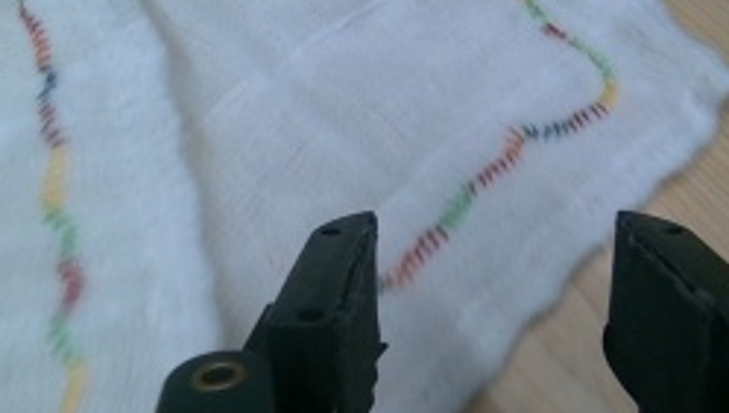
<question>is the camera less than 0.2 m away from point <341, 273>
Return a boolean.</question>
<answer>True</answer>
<question>For this image, determine the depth of point <303, 80>. Answer in metres.</question>
<answer>Roughly 0.172 m.</answer>
<question>I'd like the distance from the camera to point <139, 209>. Answer in metres.</question>
<answer>It's about 0.156 m away.</answer>
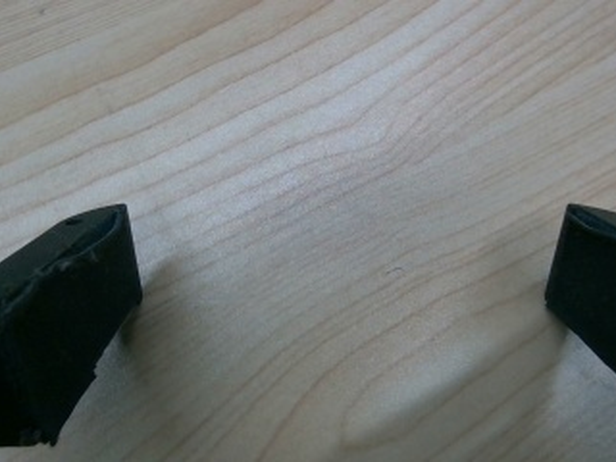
<question>is the camera less than 0.04 m away from point <511, 439>
Return a boolean.</question>
<answer>False</answer>
<question>For this image, determine the depth of point <595, 87>. Answer in metres.</question>
<answer>Roughly 0.118 m.</answer>
<question>I'd like the distance from the camera to point <129, 160>. Answer in metres.</question>
<answer>It's about 0.110 m away.</answer>
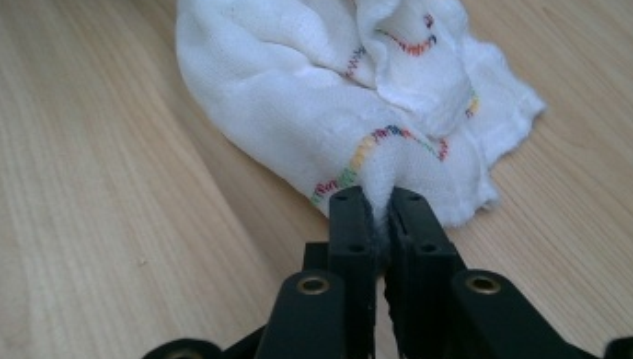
<question>is the camera less than 0.34 m away from point <170, 267>
Return a boolean.</question>
<answer>True</answer>
<question>For this image, determine the depth of point <96, 253>. Answer in metres.</question>
<answer>Roughly 0.139 m.</answer>
<question>I'd like the distance from the camera to point <449, 330>. Answer in metres.</question>
<answer>It's about 0.070 m away.</answer>
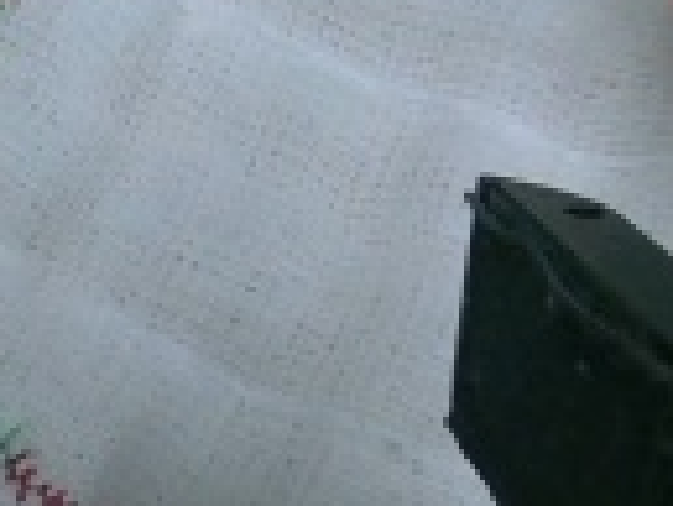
<question>is the camera less than 0.2 m away from point <388, 414>
Return a boolean.</question>
<answer>True</answer>
<question>For this image, determine the depth of point <2, 28>. Answer in metres.</question>
<answer>Roughly 0.163 m.</answer>
<question>I'd like the distance from the camera to point <106, 273>. Answer in metres.</question>
<answer>It's about 0.146 m away.</answer>
